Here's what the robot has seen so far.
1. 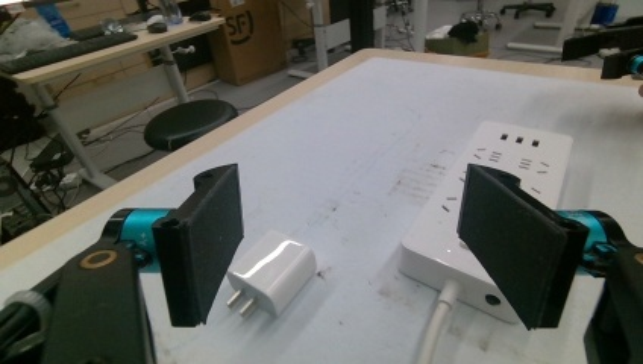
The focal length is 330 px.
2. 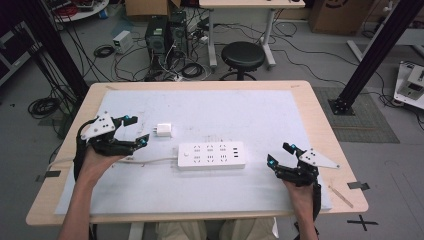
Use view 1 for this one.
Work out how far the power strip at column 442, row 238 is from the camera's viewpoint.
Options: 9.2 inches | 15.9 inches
9.2 inches
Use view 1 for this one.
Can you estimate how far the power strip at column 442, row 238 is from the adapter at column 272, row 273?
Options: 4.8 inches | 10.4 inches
4.8 inches
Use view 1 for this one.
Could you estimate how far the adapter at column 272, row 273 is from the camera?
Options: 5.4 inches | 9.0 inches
9.0 inches
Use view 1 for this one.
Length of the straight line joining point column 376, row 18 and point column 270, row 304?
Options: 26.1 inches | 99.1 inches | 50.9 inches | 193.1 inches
99.1 inches
